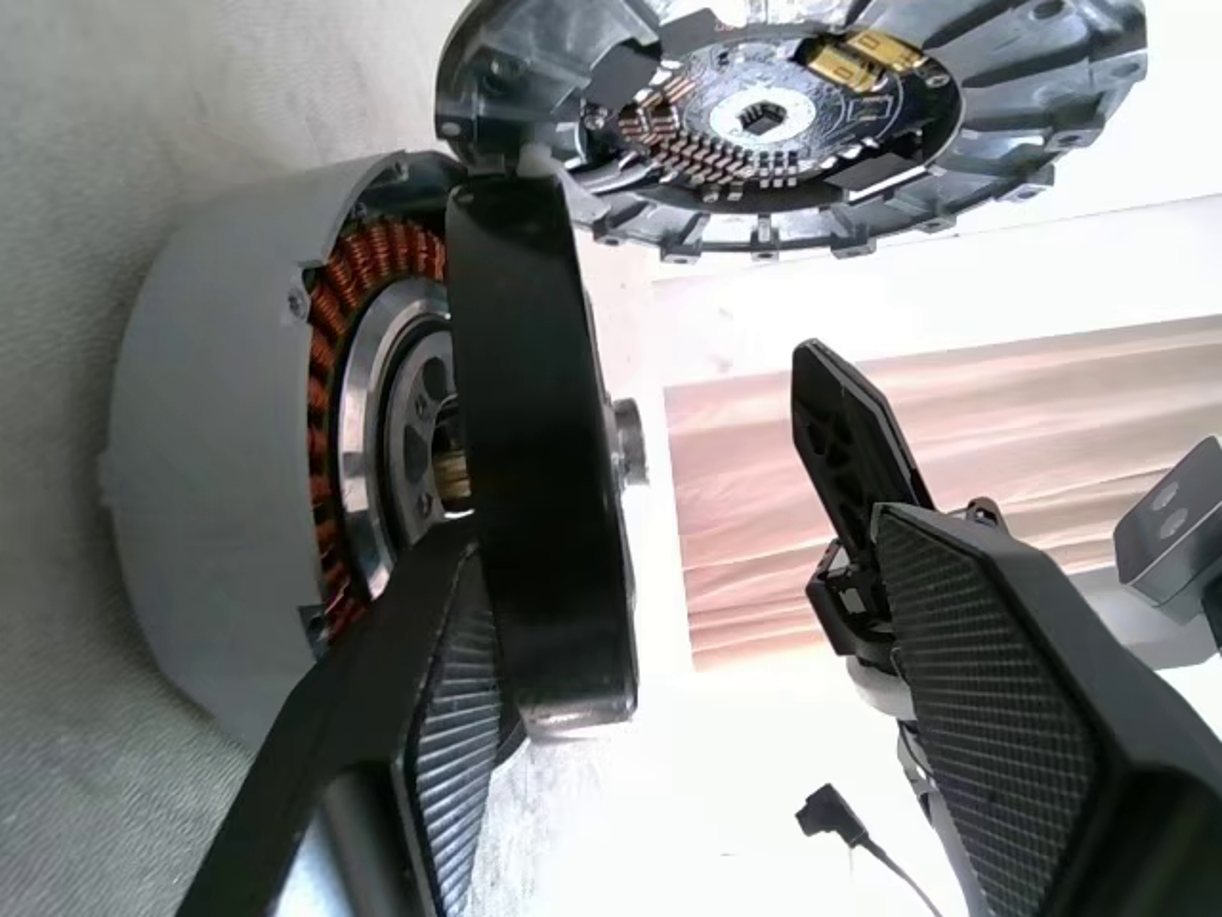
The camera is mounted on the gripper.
required jaw opening for the rotor: 1.5 centimetres
length estimate for the rotor: 6.5 centimetres
depth order the rotor vs the lid - farther: The lid
